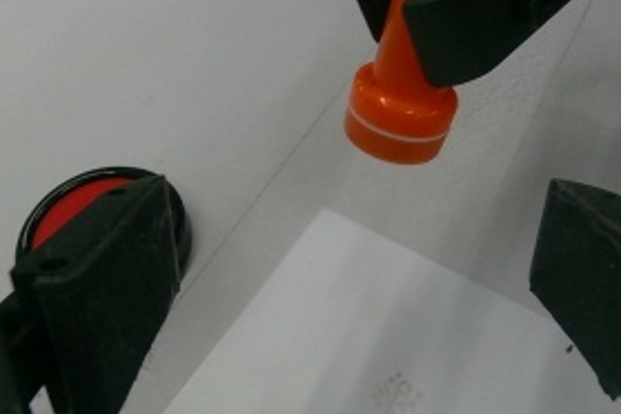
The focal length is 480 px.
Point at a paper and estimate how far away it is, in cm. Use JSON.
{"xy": [390, 397], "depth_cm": 16.7}
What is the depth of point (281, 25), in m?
0.279
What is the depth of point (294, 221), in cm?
20.7
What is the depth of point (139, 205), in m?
0.085
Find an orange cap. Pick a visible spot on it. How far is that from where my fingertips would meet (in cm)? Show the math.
Where the fingertips would meet: pixel (344, 230), depth ≈ 10.8 cm
Orange cap: pixel (399, 112), depth ≈ 10.8 cm
Ahead = object depth − fingertip depth = 10.8 − 10.8 = 0.0 cm
Right of the fingertips ≈ 1.2 cm
Down from the fingertips ≈ -2.7 cm
Straight-line distance = √(ahead² + right² + down²) = √(0.0² + 1.2² + (-2.7)²) = 3.0 cm
